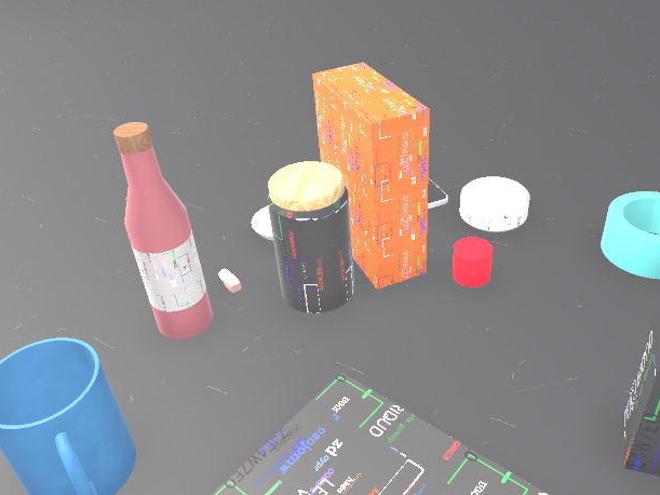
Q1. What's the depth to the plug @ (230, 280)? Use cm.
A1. approximately 72.7 cm

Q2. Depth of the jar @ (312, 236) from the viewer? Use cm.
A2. approximately 61.9 cm

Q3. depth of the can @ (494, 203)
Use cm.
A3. approximately 77.2 cm

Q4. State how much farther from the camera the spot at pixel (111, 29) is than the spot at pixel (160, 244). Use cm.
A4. approximately 100.3 cm

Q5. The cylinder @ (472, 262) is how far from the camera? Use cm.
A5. approximately 68.2 cm

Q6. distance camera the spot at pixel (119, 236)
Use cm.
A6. approximately 84.0 cm

